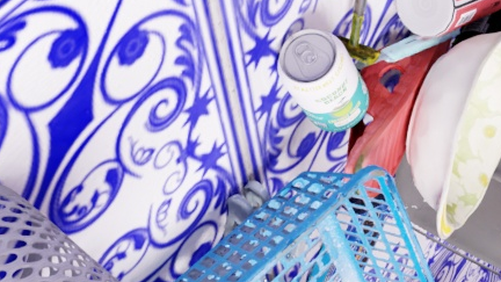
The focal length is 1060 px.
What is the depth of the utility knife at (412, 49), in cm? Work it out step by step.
Opposite edges: (362, 67), (457, 29)
Physical size across the view ≈ 8.9 cm
Size in pixels = √((457 - 362)² + (67 - 29)²) = 102 px
Distance from the camera = focal length · physical size / size in pixels = 1060 · 8.9 / 102 = 92.5 cm
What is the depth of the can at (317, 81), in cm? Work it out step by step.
Opposite edges: (290, 36), (359, 123)
Physical size across the view ≈ 8.8 cm
Size in pixels = √((359 - 290)² + (123 - 36)²) = 111 px
Distance from the camera = focal length · physical size / size in pixels = 1060 · 8.8 / 111 = 84.0 cm
